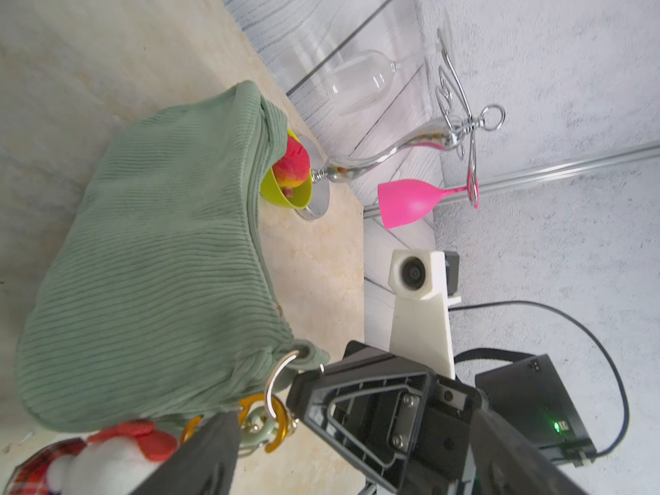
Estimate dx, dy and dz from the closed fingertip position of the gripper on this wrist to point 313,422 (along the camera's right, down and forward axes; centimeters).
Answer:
(-1.3, 1.7, 2.7)

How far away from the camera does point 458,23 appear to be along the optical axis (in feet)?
1.47

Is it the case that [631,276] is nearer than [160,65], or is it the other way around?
[160,65]

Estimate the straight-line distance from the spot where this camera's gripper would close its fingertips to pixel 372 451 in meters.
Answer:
0.07

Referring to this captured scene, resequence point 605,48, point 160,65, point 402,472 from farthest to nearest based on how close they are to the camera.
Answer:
point 605,48 > point 160,65 > point 402,472

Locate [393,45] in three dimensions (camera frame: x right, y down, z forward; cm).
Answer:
(10.8, -31.3, 47.0)

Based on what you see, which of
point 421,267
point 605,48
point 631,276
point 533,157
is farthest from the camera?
point 533,157

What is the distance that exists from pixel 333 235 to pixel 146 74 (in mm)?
428

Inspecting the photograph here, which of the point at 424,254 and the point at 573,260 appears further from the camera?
the point at 573,260

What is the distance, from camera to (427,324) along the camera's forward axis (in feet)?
0.57

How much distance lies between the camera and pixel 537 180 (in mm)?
718

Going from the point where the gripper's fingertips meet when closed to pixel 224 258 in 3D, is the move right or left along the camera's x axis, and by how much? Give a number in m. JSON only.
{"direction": "left", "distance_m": 0.067}

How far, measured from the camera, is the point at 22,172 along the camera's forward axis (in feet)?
0.66

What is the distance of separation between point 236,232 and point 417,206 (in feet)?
1.28

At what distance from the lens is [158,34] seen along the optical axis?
31.0 centimetres

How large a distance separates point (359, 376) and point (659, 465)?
777 mm

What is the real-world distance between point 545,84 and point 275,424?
0.71 metres

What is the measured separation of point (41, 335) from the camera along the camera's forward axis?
15.3 cm

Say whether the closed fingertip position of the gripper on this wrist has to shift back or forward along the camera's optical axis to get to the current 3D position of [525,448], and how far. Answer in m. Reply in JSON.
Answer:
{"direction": "back", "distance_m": 0.027}

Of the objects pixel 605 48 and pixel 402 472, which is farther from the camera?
pixel 605 48

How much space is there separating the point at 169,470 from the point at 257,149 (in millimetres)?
197

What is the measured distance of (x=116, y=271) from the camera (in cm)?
16.9

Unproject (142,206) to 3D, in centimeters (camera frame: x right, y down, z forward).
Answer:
(-12.8, -2.5, 20.0)

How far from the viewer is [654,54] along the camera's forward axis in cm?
46.7

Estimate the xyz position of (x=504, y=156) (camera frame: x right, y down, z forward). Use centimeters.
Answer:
(45.7, -21.9, 70.6)

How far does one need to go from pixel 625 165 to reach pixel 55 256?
3.442 ft

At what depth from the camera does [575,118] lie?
58.9 cm
